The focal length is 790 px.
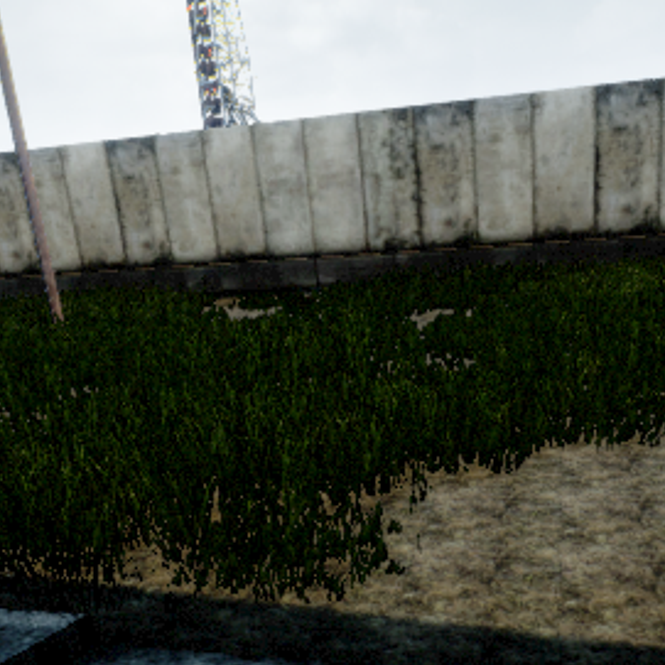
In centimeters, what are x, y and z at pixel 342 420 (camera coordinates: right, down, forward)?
(11, 89, 761)

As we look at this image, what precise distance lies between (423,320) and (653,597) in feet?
32.0

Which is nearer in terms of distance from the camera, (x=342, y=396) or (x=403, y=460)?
(x=403, y=460)

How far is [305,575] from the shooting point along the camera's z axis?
503 centimetres

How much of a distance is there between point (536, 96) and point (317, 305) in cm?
620

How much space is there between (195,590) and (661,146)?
568 inches

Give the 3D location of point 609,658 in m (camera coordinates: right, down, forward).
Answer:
(1.49, 1.75, 3.96)

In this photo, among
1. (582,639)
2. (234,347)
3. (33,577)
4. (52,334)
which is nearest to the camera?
(582,639)

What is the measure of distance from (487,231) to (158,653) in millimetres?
14250

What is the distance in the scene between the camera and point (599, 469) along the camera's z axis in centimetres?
654

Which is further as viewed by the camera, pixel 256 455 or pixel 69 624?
pixel 256 455

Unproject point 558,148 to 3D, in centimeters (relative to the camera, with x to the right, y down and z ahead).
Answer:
(466, -367, 1665)

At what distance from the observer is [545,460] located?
22.6 feet

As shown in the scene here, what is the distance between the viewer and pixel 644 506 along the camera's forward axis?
575 cm

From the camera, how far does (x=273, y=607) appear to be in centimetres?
484

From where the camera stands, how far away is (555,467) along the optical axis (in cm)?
669

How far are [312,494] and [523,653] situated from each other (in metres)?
2.36

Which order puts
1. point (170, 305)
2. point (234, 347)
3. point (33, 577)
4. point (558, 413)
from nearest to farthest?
point (33, 577), point (558, 413), point (234, 347), point (170, 305)

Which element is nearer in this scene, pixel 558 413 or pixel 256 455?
pixel 256 455

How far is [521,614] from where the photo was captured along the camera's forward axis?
447cm

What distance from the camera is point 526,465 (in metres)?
6.82

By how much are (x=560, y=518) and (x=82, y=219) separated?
659 inches

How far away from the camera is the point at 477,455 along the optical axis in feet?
23.6
